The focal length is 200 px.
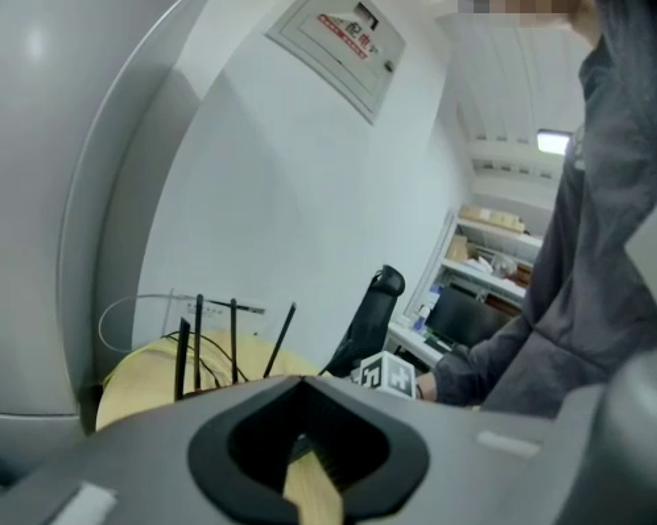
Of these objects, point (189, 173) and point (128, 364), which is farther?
point (189, 173)

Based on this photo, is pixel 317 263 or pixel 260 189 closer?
pixel 260 189

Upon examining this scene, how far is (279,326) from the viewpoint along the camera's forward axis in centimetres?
67.7

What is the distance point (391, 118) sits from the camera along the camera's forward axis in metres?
0.695

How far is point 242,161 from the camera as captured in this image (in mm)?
453

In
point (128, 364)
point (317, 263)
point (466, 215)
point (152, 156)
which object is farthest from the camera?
point (466, 215)

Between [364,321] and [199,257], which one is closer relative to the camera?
[199,257]

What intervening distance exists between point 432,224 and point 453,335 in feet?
2.674

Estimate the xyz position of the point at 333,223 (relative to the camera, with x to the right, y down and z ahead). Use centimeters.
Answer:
(1.7, -13.3, 68.2)

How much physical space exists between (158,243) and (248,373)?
397 millimetres

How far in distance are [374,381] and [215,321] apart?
486 millimetres

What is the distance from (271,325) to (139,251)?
0.474m

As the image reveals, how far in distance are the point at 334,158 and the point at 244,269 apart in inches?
17.37

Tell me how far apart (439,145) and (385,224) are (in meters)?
0.976

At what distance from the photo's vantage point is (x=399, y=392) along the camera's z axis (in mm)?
234

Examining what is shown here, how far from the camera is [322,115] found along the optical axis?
0.535m

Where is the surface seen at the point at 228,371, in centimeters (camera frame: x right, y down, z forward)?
(-23.0, 25.5, 38.6)

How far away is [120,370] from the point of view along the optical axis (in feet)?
0.708

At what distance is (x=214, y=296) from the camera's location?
0.507 m

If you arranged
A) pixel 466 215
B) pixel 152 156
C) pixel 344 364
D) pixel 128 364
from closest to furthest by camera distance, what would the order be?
pixel 128 364
pixel 152 156
pixel 344 364
pixel 466 215

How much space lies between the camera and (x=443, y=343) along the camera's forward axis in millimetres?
1252

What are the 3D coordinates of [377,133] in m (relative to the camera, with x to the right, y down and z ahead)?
(0.189, -0.470, 0.679)

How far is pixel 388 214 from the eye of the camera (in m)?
0.840
